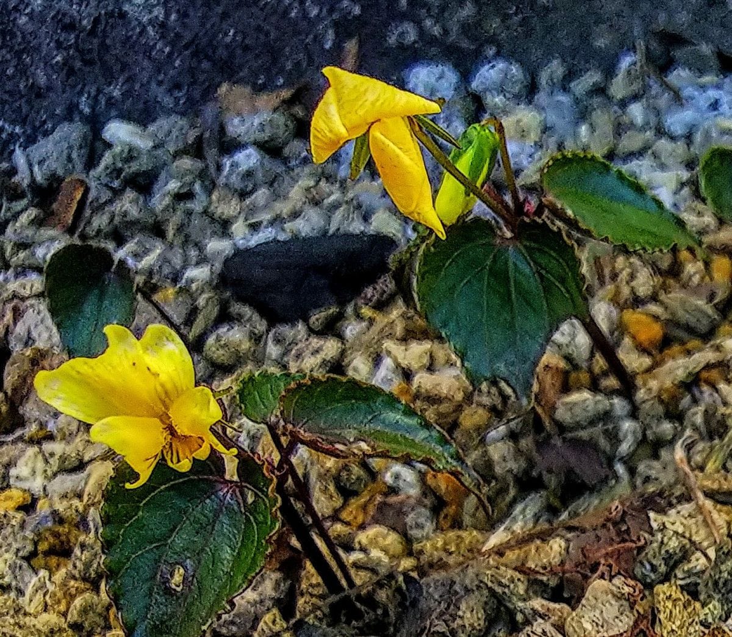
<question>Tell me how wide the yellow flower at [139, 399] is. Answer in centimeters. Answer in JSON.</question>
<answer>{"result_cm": 2}</answer>
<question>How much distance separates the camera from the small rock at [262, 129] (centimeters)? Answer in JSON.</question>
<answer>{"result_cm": 23}</answer>
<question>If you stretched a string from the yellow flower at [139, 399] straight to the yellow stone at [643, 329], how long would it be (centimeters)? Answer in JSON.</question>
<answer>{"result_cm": 7}</answer>
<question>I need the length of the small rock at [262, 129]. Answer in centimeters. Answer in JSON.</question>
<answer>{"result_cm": 1}</answer>
